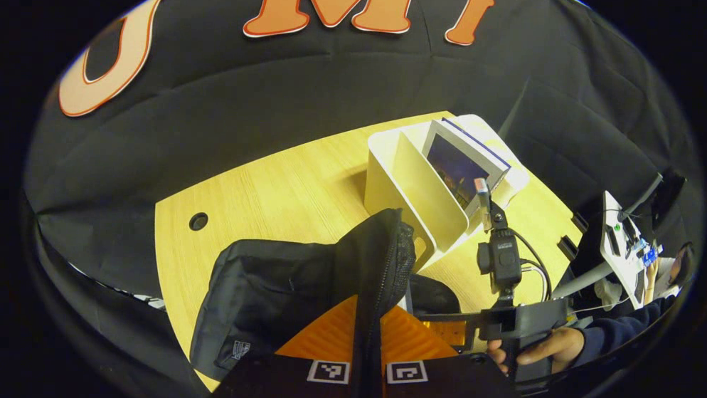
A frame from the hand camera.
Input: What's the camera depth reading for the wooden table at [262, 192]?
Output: 20.9 in
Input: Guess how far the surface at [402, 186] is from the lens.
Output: 19.5 in
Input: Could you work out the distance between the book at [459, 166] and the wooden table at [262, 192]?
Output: 17.5 in
